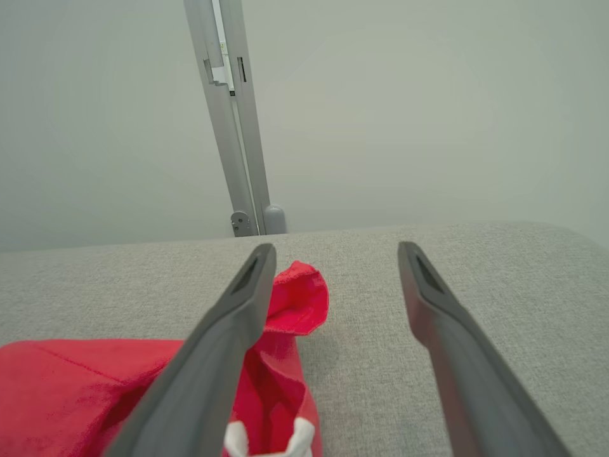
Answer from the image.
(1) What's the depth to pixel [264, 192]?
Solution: 60.0 cm.
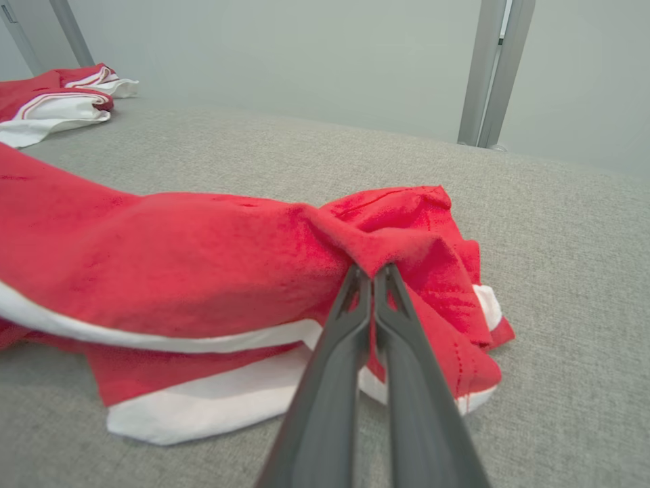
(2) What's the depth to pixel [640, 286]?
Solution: 16.9 cm.
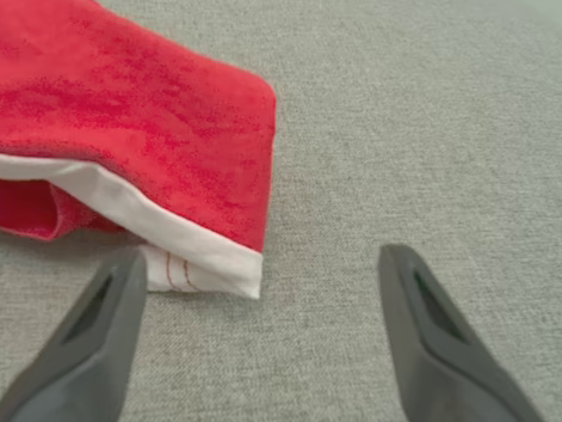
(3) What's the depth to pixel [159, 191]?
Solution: 14.3 cm.
